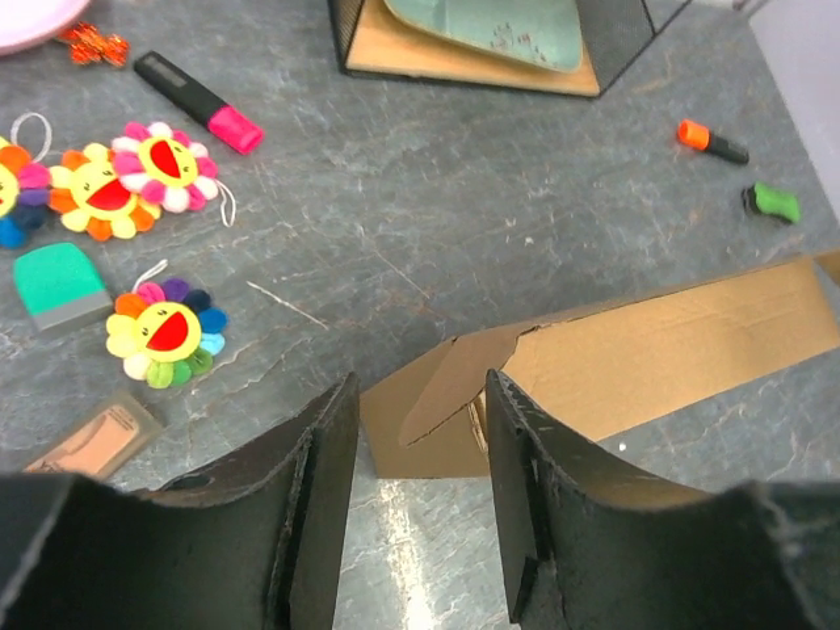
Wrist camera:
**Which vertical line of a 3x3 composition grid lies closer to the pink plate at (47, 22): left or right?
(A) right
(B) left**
(B)

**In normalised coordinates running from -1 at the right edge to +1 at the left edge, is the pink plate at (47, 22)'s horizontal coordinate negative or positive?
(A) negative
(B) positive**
(B)

